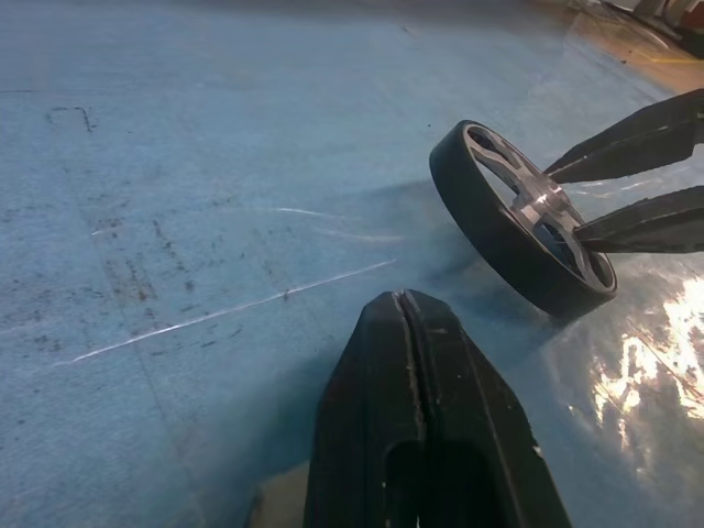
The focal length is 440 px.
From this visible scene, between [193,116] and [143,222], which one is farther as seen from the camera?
[193,116]

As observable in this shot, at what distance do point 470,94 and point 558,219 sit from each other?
17.1cm

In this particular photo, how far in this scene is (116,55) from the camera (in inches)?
7.45

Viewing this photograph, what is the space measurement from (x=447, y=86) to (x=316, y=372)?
0.796 feet

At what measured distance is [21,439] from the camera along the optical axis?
8.3 cm

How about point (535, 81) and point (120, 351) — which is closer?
point (120, 351)

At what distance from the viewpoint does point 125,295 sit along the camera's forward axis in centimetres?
11.0

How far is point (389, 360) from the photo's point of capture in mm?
71

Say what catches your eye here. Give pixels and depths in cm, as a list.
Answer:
- rotor [495,235]: 12.8 cm

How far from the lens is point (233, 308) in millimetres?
117

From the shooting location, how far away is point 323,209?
15.7 centimetres

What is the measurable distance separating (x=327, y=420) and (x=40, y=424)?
0.207ft

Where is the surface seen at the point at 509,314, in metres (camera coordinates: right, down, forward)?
(0.055, 0.015, 0.149)

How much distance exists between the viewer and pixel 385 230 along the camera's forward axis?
6.28 inches

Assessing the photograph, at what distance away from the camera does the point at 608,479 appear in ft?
0.378

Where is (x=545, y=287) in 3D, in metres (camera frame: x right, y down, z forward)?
(0.059, 0.005, 0.130)

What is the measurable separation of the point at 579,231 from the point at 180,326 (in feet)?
0.437

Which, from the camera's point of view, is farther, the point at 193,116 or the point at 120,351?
the point at 193,116
